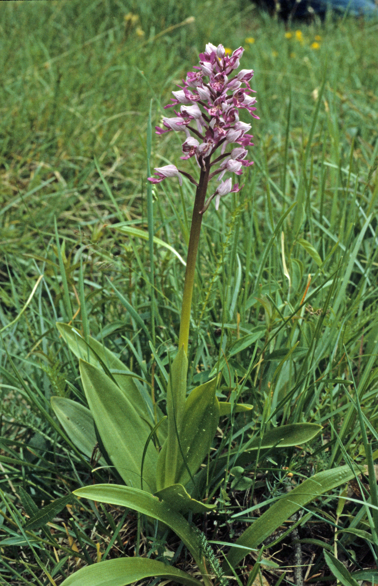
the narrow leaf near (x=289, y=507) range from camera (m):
0.364
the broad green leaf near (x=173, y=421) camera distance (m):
0.372
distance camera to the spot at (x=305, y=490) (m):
0.365
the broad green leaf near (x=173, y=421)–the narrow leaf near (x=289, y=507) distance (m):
0.076
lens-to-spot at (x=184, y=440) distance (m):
0.379
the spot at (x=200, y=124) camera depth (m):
0.361
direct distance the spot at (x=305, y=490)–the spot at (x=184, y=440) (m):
0.070
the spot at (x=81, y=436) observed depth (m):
0.417
